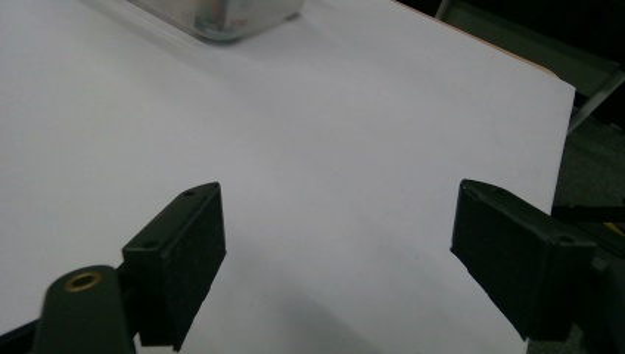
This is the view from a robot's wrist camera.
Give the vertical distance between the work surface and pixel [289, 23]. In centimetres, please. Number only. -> 0.0
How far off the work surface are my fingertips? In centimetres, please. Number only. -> 4.6
